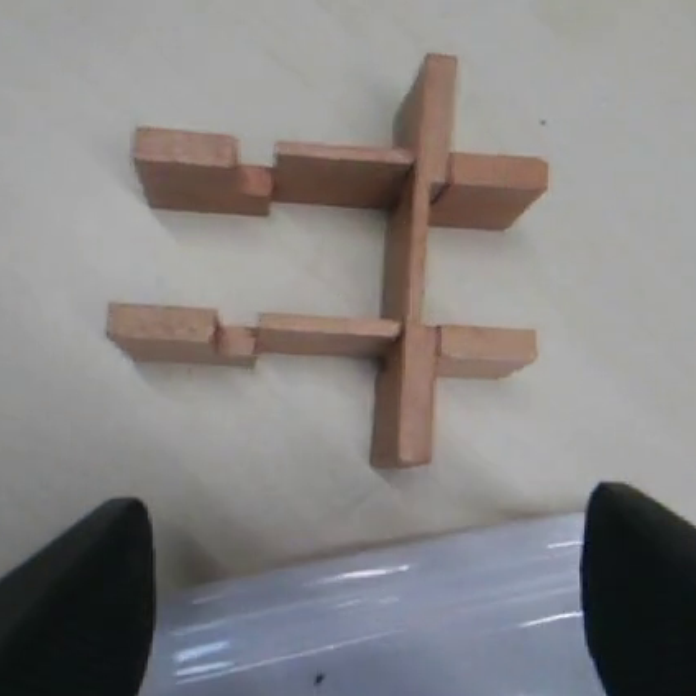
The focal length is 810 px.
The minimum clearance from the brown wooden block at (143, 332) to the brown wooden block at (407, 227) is 0.03 m.
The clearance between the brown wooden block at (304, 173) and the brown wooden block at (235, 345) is 0.03 m.
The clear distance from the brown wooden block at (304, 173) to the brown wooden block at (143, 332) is 0.03 m.
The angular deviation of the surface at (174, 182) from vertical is 2°.
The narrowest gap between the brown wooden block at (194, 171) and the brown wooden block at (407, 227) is 0.02 m.
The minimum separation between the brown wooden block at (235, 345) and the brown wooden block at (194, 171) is 0.03 m.
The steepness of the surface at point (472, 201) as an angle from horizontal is 89°.
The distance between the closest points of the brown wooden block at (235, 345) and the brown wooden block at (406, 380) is 0.02 m.
